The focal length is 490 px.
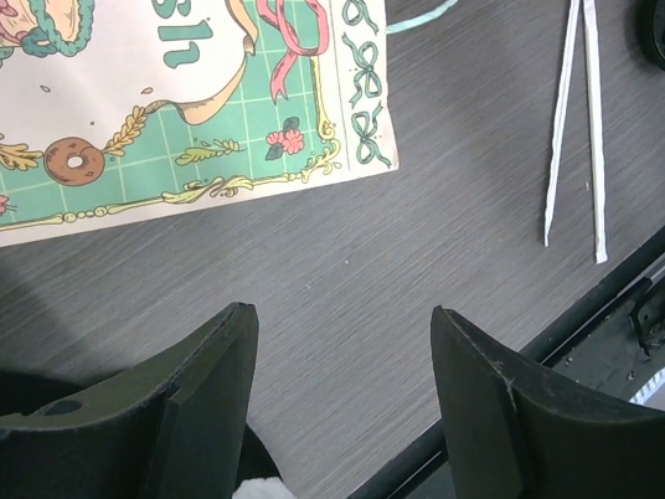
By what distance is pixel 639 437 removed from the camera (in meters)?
0.04

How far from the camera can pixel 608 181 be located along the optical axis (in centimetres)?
45.6

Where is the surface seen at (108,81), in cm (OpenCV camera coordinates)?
(-8.8, -6.6, 19.5)

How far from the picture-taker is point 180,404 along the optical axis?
0.08m

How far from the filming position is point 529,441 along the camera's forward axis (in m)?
0.07

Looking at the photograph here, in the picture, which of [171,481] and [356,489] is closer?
[171,481]

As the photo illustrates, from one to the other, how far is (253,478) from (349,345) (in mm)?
116

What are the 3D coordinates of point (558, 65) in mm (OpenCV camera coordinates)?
(196, -160, 412)

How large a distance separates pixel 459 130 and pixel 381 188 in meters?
0.08

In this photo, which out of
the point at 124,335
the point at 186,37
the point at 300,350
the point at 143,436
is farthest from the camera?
the point at 300,350

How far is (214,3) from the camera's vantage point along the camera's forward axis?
206 millimetres

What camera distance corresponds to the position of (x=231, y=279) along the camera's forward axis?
1.108 ft

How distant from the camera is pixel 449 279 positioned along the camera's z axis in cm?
40.5

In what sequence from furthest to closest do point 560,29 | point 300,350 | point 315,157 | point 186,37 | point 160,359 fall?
point 560,29 → point 300,350 → point 315,157 → point 186,37 → point 160,359

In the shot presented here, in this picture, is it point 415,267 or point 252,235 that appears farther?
point 415,267

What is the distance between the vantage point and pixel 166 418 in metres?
0.08

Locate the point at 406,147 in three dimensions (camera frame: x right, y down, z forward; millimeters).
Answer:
(57, -78, 371)

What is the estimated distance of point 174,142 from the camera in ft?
0.69

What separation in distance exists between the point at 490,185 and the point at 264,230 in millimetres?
195

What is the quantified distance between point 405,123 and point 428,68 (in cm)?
4.6

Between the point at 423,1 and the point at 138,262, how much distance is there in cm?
27.4

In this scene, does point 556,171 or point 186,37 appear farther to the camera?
point 556,171

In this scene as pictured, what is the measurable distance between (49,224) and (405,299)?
0.26 m
